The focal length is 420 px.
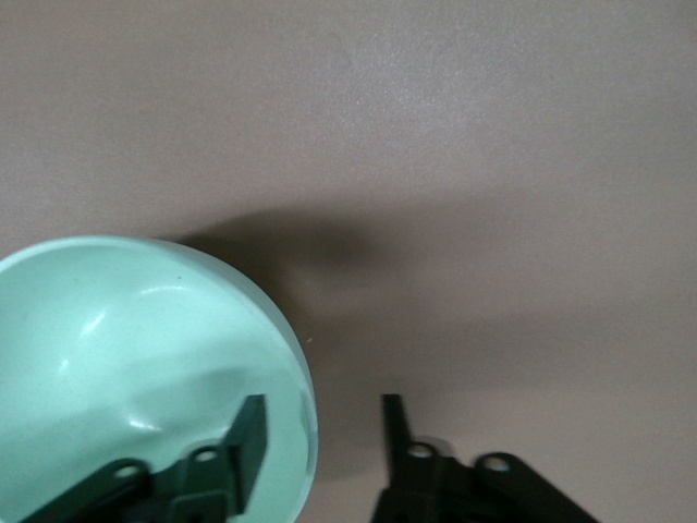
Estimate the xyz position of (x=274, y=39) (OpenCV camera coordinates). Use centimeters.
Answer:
(-2.8, -8.3, 15.5)

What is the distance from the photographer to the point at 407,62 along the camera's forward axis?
0.505 feet

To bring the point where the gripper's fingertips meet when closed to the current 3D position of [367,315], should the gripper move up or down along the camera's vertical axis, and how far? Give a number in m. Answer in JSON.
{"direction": "up", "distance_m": 0.038}

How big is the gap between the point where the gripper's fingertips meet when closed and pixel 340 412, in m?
0.028

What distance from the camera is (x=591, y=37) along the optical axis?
0.485ft

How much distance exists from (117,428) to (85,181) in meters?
0.108

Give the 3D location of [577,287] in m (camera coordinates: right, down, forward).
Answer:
(0.092, 0.010, 0.170)

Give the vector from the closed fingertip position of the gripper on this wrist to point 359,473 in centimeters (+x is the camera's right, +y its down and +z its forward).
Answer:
(1.5, 3.8, 3.2)

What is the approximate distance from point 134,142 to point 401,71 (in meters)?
0.108

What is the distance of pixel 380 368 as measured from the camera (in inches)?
7.23

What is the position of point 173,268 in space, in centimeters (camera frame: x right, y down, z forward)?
(-7.1, 0.2, 16.9)

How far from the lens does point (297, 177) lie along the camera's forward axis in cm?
16.6

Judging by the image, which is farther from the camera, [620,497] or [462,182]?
[620,497]

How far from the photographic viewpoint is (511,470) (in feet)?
0.340

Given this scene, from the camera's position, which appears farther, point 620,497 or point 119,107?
point 620,497

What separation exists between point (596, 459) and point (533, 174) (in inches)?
5.14

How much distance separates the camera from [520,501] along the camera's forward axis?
0.093 metres

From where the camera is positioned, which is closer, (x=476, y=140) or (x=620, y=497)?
(x=476, y=140)

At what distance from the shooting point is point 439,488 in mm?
101

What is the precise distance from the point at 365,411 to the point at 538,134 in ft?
0.443

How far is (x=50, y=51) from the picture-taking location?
0.526 ft

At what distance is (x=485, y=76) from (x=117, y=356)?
0.617ft

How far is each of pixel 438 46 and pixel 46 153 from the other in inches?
6.31

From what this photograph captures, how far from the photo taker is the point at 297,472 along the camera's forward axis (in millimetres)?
154

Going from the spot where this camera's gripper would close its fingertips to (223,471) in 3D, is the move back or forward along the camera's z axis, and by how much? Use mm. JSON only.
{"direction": "back", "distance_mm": 54}
